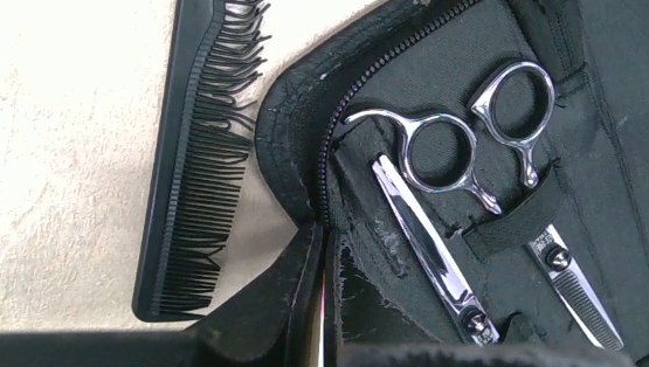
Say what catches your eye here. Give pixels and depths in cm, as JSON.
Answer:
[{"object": "comb", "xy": [175, 103], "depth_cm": 12.9}, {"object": "scissors", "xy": [426, 246], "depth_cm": 15.9}, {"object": "case", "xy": [644, 9], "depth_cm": 14.2}]

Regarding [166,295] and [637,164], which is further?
[637,164]

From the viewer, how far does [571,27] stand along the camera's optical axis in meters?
0.144

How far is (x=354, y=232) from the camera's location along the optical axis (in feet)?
0.504

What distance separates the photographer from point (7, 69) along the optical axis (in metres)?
0.116

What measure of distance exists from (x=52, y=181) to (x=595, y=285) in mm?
190

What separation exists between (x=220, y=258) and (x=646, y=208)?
154 millimetres

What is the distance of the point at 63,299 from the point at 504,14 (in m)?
0.146

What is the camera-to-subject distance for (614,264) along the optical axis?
0.629 ft

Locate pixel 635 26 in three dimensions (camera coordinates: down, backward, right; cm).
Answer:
(-4.8, -14.5, 9.6)

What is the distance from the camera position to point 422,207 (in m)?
0.156

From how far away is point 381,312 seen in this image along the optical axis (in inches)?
3.31

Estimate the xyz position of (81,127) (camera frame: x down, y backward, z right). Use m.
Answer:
(-0.014, -0.125, -0.059)

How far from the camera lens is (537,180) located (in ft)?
0.533

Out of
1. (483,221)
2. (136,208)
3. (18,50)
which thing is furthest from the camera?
(483,221)

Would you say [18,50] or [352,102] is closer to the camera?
[18,50]

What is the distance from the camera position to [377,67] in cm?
13.4

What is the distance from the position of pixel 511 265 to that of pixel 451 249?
29 mm
